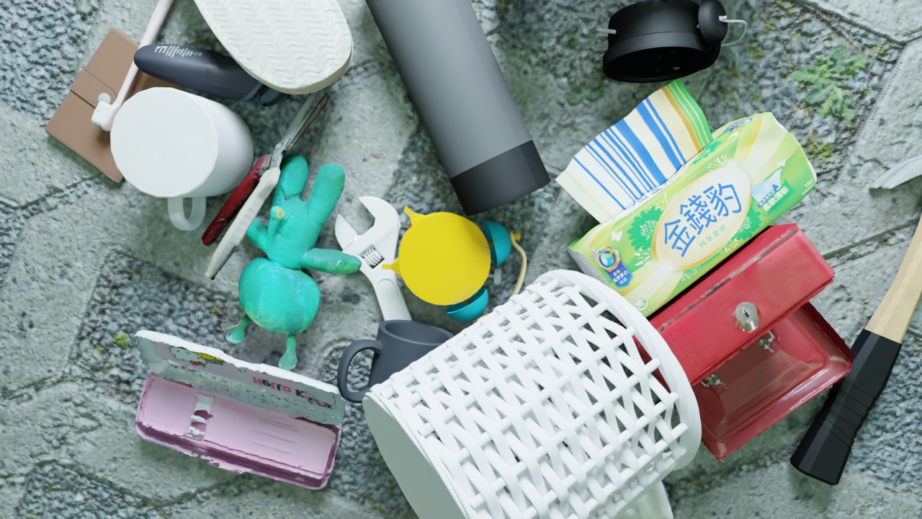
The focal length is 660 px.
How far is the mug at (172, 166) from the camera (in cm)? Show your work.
Endpoints: (130, 97), (231, 191)
Real span ~ 12.4 cm
Span in the image = sqrt((231 - 130)**2 + (191 - 97)**2) = 138 px
Depth = focal length * real span / span in the image = 660 * 12.4 / 138 = 59.3 cm
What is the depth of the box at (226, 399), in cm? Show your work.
Endpoints: (143, 383), (339, 444)
Real span ~ 19.8 cm
Span in the image = sqrt((339 - 143)**2 + (444 - 383)**2) = 205 px
Depth = focal length * real span / span in the image = 660 * 19.8 / 205 = 63.7 cm
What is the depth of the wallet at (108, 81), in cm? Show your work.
Endpoints: (138, 43), (71, 150)
Real span ~ 12.0 cm
Span in the image = sqrt((138 - 71)**2 + (150 - 43)**2) = 126 px
Depth = focal length * real span / span in the image = 660 * 12.0 / 126 = 62.9 cm
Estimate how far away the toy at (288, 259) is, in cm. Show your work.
Endpoints: (333, 164), (237, 344)
Real span ~ 18.8 cm
Span in the image = sqrt((333 - 237)**2 + (344 - 164)**2) = 204 px
Depth = focal length * real span / span in the image = 660 * 18.8 / 204 = 60.8 cm
